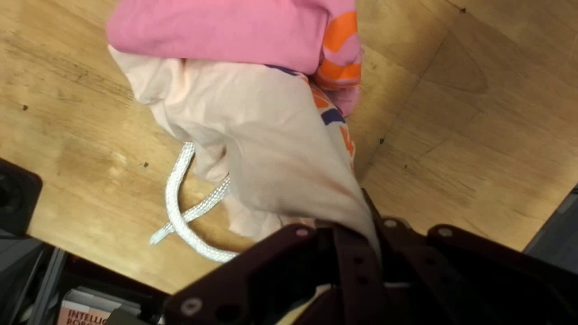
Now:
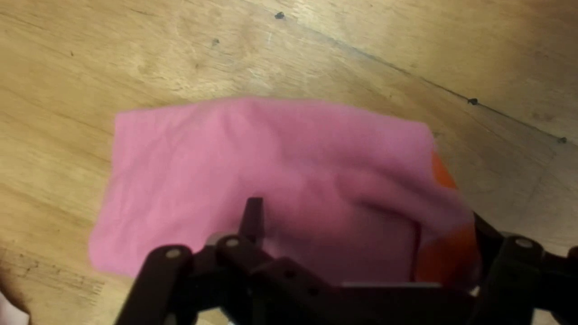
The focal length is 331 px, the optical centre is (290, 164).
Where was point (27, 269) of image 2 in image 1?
[80, 76]
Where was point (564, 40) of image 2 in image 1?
out of view
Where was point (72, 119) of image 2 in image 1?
out of view
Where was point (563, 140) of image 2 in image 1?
[463, 10]
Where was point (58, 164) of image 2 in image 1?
out of view
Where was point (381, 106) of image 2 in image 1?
out of view
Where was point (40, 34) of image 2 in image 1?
out of view
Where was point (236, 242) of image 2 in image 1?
on the gripper
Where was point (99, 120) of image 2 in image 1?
out of view
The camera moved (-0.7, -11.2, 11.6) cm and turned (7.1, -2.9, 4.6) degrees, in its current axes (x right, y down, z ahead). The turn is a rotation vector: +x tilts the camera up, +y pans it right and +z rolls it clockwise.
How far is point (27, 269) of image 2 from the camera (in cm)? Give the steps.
Match in image 1: (80, 76)
Lens distortion: small
Without the rotation = (80, 76) rotated by (-7.1, 2.9, -4.6) degrees = (102, 136)
Disparity in y = 136 − 269 = -133 px
Pixels from centre = 136 − 164 = -28 px
Depth = (focal length × move down − pixels from centre × move ahead) / disparity = (331 × (-11.2) − (-28) × 11.6) / (-133) = (-3707.2 − (-324.8)) / (-133) = -3382.4 / (-133) = 25.4 cm
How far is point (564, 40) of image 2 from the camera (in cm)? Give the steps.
Match in image 1: out of view, so can't triangulate
Estimated depth ≈ 22.0 cm
